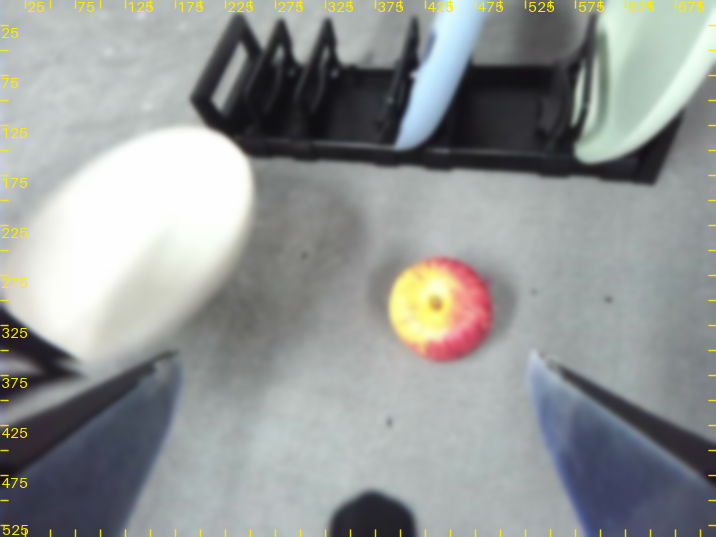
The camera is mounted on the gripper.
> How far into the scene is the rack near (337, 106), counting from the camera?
51.9 cm
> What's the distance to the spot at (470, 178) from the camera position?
45.2 cm
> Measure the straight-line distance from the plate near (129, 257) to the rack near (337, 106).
26.7 cm
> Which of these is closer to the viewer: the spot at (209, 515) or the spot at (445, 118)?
the spot at (209, 515)
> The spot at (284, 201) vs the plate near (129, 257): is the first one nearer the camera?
no
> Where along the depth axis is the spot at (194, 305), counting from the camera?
32.8 cm
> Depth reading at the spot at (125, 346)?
31.8 cm
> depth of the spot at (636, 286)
37.6 cm
